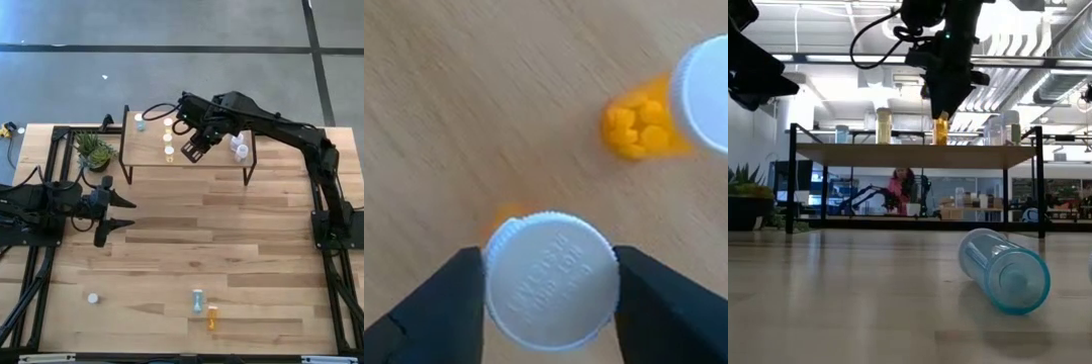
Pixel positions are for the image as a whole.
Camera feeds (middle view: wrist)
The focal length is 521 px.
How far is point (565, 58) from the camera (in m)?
0.169
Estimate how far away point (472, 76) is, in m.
0.166
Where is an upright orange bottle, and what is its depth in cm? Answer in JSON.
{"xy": [550, 283], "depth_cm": 10.0}
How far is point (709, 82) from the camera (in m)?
0.109
